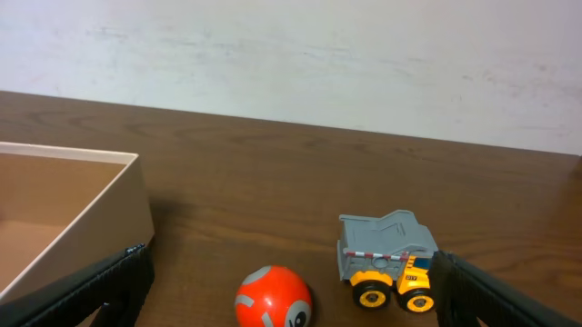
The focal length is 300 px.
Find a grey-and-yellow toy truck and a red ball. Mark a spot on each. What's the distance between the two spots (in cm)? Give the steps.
Grey-and-yellow toy truck: at (386, 245), depth ≈ 24.7 cm
Red ball: at (274, 298), depth ≈ 20.9 cm
Offset in the image plane ≈ 9.7 cm
Depth offset = 24.7 - 20.9 = 3.8 cm
Total distance = sqrt(offset in the image plane^2 + depth offset^2) = sqrt(9.7^2 + 3.8^2) = 10.4 cm
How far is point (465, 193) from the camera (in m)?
0.44
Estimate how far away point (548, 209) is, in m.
0.42
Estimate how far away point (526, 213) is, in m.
0.41
